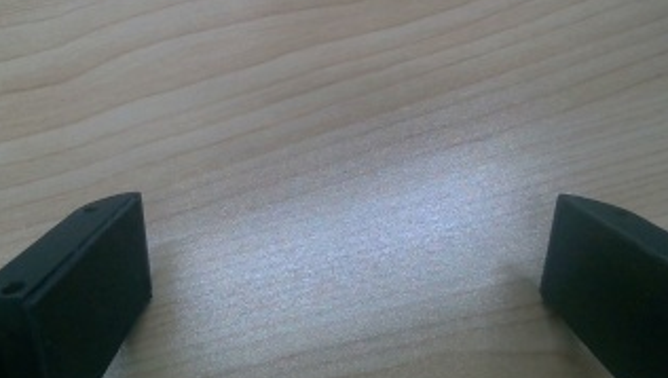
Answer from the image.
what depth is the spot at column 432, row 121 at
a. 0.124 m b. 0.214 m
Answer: a.
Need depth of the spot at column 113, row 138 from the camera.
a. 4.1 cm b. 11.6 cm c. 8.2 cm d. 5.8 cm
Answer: b.
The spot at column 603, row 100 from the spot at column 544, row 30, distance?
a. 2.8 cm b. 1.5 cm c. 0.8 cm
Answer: a.
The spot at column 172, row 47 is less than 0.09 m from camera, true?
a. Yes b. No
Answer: b.
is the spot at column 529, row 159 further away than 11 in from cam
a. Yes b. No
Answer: b.
